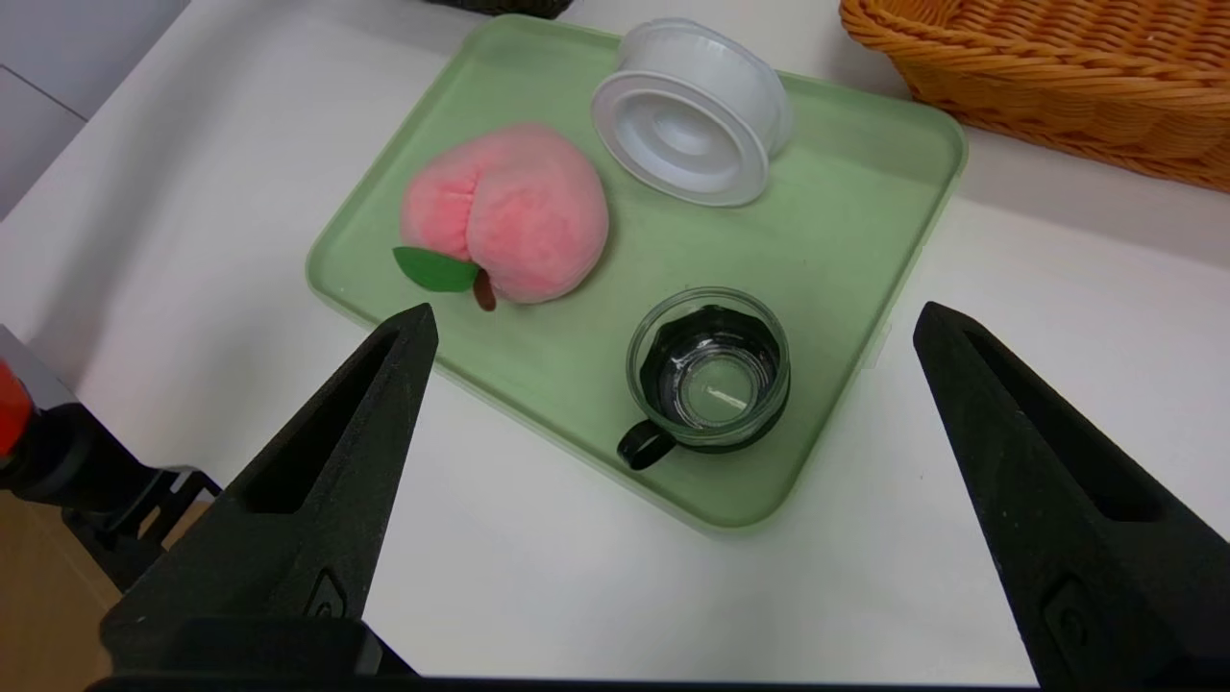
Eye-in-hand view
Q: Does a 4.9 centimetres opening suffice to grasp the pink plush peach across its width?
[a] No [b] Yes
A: a
